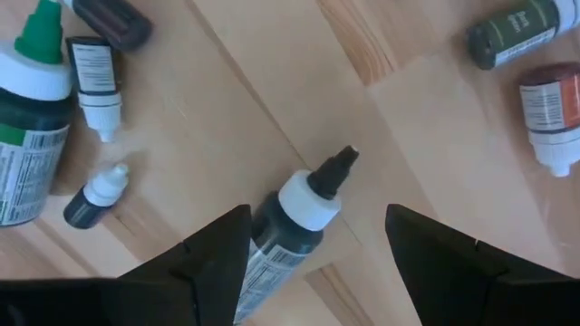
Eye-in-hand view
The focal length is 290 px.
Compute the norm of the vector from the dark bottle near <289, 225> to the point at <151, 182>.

9.0 cm.

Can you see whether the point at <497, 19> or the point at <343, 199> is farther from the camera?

The point at <343, 199>.

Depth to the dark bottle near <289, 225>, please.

13.2 cm.

